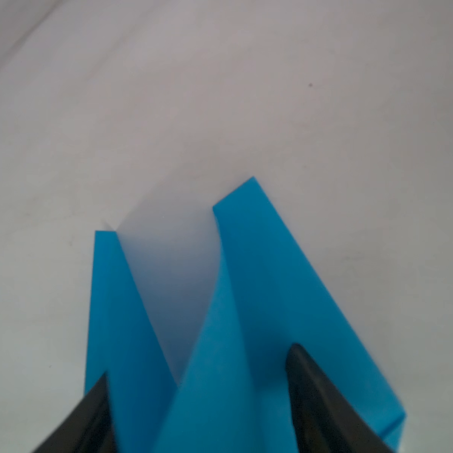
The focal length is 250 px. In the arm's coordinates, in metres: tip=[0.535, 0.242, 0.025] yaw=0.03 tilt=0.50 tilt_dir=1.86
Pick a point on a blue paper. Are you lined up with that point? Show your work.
Blue paper: pixel (273, 307)
Spot straight below the gripper: (211, 348)
Gap right in the image ≈ 0.024 m
Gap up in the image ≈ 0.016 m
Image right, in the arm's axes = (cos(yaw), sin(yaw)) = (cos(0.03), sin(0.03)) = (1.000, 0.030)
Image up, in the arm's axes = (-sin(yaw), cos(yaw)) = (-0.030, 1.000)
Move = gap right · image right + gap up · image up = 0.024 · (1.000, 0.030) + 0.016 · (-0.030, 1.000) = (0.024, 0.017) m
New position = tip + move = (0.535, 0.242) + (0.024, 0.017) = (0.559, 0.259) m
Length of the move = √(0.024² + 0.017²) = 0.029 m
Lined up (within 0.02 m)? 0.029 ≥ 0.02, so no
